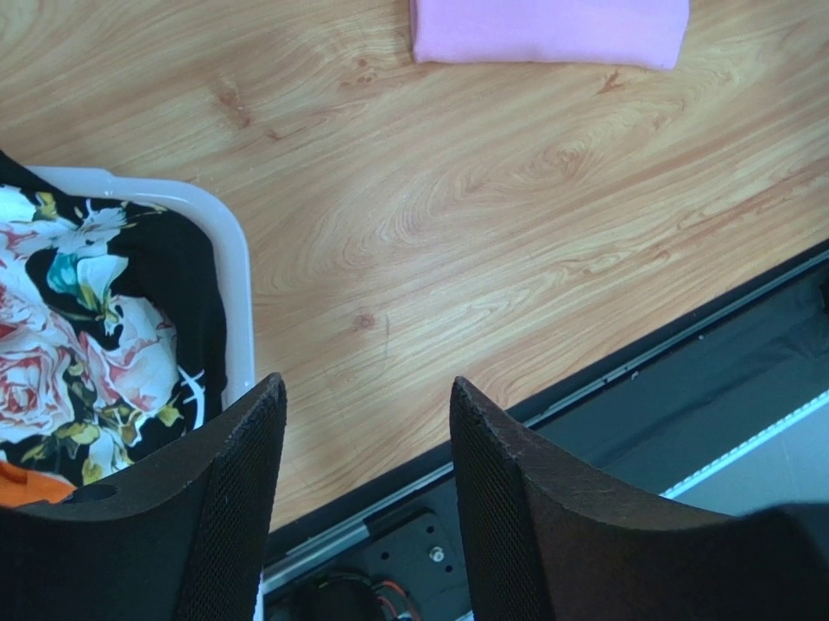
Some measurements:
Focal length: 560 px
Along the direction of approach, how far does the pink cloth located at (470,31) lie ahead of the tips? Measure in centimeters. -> 29.6 cm
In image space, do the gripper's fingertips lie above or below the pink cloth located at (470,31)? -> below
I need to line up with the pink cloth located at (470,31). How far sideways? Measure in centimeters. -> right: 6.4 cm
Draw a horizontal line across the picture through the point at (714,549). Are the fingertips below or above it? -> above
